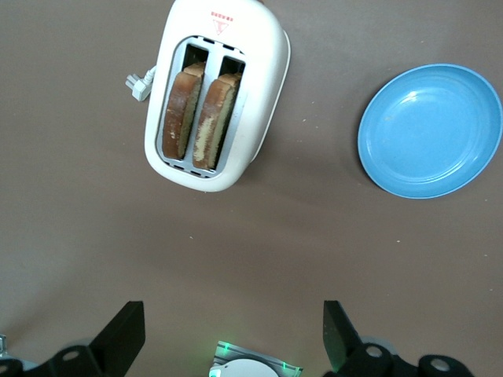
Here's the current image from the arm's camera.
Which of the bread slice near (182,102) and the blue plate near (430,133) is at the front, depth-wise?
The bread slice is closer.
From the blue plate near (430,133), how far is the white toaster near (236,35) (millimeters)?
~329 mm
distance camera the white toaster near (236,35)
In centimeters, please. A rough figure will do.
The white toaster near (236,35) sits about 31 cm away.
